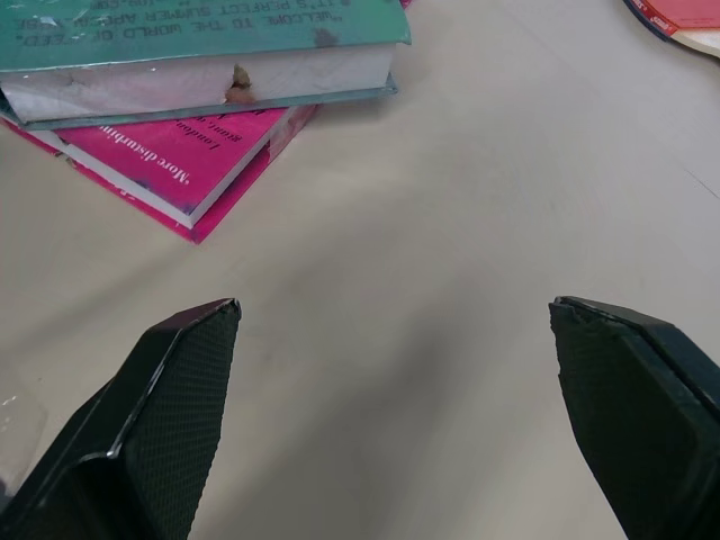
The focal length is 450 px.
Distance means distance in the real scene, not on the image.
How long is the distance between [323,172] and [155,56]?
7.8cm

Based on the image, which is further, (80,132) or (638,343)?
(80,132)

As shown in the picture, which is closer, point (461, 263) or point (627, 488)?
point (627, 488)

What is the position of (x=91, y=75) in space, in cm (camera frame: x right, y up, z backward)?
(-9.6, 7.1, -16.1)

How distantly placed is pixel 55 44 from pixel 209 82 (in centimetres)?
5.3

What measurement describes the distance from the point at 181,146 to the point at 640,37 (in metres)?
0.329

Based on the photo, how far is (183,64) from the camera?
0.168 m

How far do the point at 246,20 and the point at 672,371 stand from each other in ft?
0.600

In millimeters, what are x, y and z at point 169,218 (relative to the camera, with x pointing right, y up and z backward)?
(-72, 20, -174)

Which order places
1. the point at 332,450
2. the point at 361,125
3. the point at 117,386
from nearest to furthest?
the point at 117,386 → the point at 332,450 → the point at 361,125

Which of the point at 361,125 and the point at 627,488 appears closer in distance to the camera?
the point at 627,488

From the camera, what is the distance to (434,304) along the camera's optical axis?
181 millimetres

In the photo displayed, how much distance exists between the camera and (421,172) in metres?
0.212

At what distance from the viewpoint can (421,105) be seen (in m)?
0.229

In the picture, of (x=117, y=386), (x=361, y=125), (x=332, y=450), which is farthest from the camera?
(x=361, y=125)

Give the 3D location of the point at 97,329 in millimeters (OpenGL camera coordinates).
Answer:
(-89, -21, -152)

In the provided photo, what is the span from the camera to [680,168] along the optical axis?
0.845ft

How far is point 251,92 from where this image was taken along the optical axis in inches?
7.37

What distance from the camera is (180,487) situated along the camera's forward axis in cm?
6.7

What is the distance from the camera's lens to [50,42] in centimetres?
15.8

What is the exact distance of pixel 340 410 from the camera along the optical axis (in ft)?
0.516

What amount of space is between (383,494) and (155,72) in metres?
0.173

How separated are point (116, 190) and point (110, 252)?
27 mm
